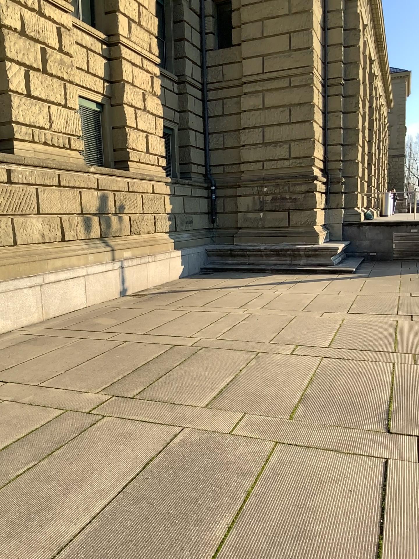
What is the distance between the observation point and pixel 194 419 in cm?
375

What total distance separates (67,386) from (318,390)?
237cm

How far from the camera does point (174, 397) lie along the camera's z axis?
4.20 metres

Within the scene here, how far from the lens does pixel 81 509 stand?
2629 mm

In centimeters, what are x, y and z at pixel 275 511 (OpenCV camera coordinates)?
(37, 131, 255)

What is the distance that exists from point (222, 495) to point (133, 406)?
1535mm

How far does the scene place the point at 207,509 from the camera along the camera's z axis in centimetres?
258

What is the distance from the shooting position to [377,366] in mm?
4656

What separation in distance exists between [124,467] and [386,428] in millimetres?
1912

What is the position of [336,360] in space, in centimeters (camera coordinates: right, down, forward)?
(136, 93, 493)

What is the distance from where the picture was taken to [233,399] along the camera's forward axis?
4113 millimetres

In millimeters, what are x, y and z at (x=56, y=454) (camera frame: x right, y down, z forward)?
(-1068, 1270, 3250)

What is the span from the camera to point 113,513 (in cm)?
257

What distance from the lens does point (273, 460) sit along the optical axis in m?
3.06

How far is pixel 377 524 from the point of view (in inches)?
94.3
